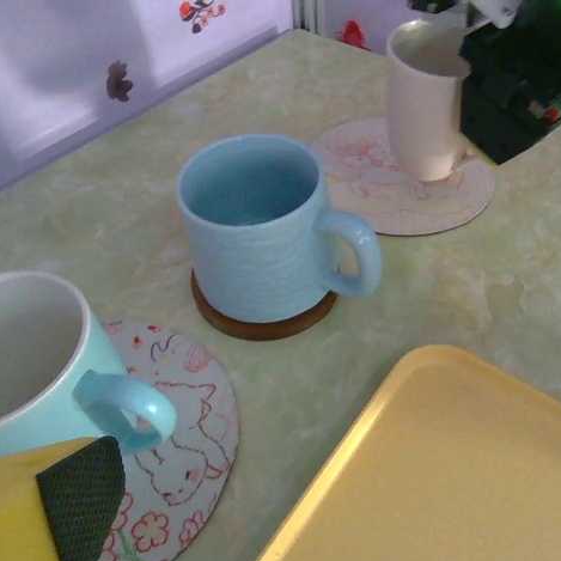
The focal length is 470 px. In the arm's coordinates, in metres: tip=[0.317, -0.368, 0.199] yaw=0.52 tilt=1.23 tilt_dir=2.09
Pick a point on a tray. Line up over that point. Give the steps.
Tray: pixel (487, 441)
Spot straight below the gripper: below the picture
Error right in the picture ≈ 0.084 m
Error up in the picture ≈ 0.075 m
Picture right, in the arm's axes = (cos(yaw), sin(yaw)) = (cos(0.52), sin(0.52)) = (0.868, 0.497)
Picture up, in the arm's axes = (-sin(yaw), cos(yaw)) = (-0.497, 0.868)
Move = error right × picture right + error up × picture up = 0.084 × (0.868, 0.497) + 0.075 × (-0.497, 0.868) = (0.036, 0.107) m
New position = tip + move = (0.317, -0.368) + (0.036, 0.107) = (0.353, -0.261) m
Length of the move = √(0.036² + 0.107²) = 0.113 m
Lined up already (within 0.02 m)? 0.113 ≥ 0.02, so no
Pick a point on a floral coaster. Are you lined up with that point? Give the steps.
Floral coaster: pixel (372, 193)
Spot straight below the gripper: below the picture
Error right in the picture ≈ 0.021 m
Error up in the picture ≈ 0.302 m
Picture right, in the arm's axes = (cos(yaw), sin(yaw)) = (cos(0.52), sin(0.52)) = (0.868, 0.497)
Picture up, in the arm's axes = (-sin(yaw), cos(yaw)) = (-0.497, 0.868)
Move = error right × picture right + error up × picture up = 0.021 × (0.868, 0.497) + 0.302 × (-0.497, 0.868) = (-0.132, 0.273) m
New position = tip + move = (0.317, -0.368) + (-0.132, 0.273) = (0.185, -0.095) m
Length of the move = √((-0.132)² + 0.273²) = 0.303 m
Lined up (within 0.02 m)? 0.303 ≥ 0.02, so no
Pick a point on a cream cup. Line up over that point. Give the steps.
Cream cup: pixel (424, 102)
Spot straight below the gripper: below the picture
Error right in the picture ≈ 0.050 m
Error up in the picture ≈ 0.262 m
Picture right, in the arm's axes = (cos(yaw), sin(yaw)) = (cos(0.52), sin(0.52)) = (0.868, 0.497)
Picture up, in the arm's axes = (-sin(yaw), cos(yaw)) = (-0.497, 0.868)
Move = error right × picture right + error up × picture up = 0.050 × (0.868, 0.497) + 0.262 × (-0.497, 0.868) = (-0.087, 0.252) m
New position = tip + move = (0.317, -0.368) + (-0.087, 0.252) = (0.230, -0.116) m
Length of the move = √((-0.087)² + 0.252²) = 0.267 m
Lined up already (within 0.02 m)? 0.267 ≥ 0.02, so no
